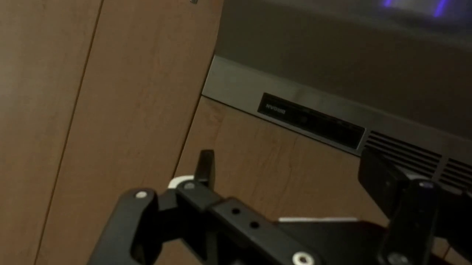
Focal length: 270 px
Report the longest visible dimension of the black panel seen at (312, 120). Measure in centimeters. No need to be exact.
Approximately 14 cm.
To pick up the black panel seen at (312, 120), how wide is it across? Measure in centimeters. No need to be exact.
Approximately 3 cm.
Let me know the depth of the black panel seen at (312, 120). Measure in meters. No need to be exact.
Approximately 0.37 m.
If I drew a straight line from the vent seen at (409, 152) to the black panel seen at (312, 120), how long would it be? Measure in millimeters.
Approximately 121 mm.
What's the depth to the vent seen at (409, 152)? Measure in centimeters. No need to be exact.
Approximately 33 cm.
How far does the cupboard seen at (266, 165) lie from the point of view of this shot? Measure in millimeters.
Approximately 397 mm.
